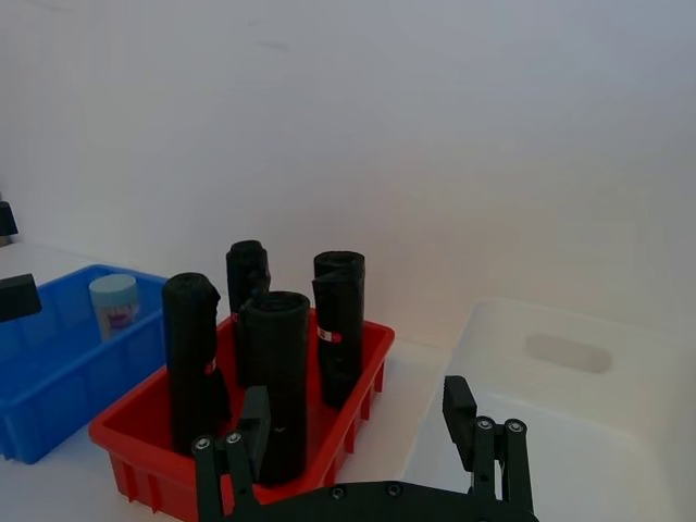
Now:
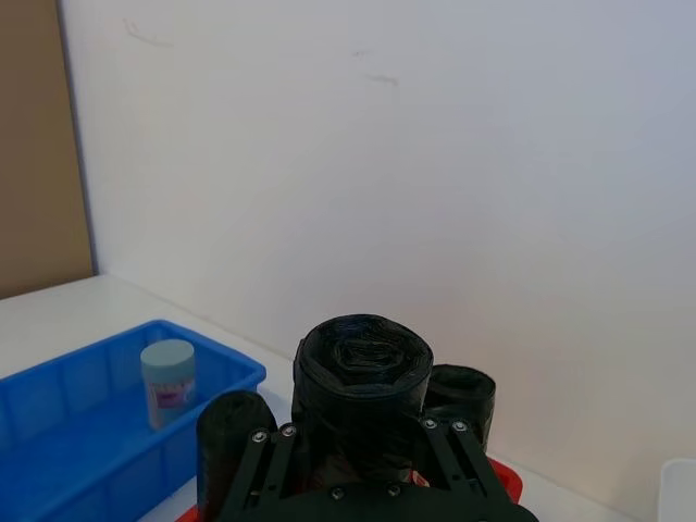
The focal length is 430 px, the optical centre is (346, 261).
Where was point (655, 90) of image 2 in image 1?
[457, 56]
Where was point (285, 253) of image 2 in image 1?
[204, 199]
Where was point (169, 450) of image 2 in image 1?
[129, 349]
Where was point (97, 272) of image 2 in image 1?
[12, 240]
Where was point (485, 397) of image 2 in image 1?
[358, 265]
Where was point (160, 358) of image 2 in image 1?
[107, 287]
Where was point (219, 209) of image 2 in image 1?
[137, 166]
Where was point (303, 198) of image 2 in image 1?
[215, 150]
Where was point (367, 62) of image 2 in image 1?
[258, 33]
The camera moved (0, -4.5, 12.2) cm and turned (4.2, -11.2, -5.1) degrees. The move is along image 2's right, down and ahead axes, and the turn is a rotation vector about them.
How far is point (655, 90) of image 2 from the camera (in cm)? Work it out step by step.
In image 1: (457, 56)
Lens distortion: small
With the camera's turn undone = (457, 56) rotated by (-4.2, 11.2, 5.1) degrees = (565, 94)
Disparity in x = 565 − 655 = -90 px
Pixels from centre = 565 − 346 = 219 px
Depth = (focal length × move right − pixels from centre × move ahead) / disparity = (430 × 0 − 219 × 12.2) / (-90) = (0 − 2671.8) / (-90) = -2671.8 / (-90) = 29.7 cm
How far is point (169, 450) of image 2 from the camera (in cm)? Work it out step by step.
In image 1: (129, 349)
Lens distortion: small
With the camera's turn undone = (129, 349) rotated by (-4.2, 11.2, 5.1) degrees = (216, 359)
Disparity in y = 359 − 450 = -91 px
Pixels from centre = 359 − 261 = 98 px
Depth = (focal length × move down − pixels from centre × move ahead) / disparity = (430 × (-4.5) − 98 × 12.2) / (-91) = (-1935 − 1195.6) / (-91) = -3130.6 / (-91) = 34.4 cm
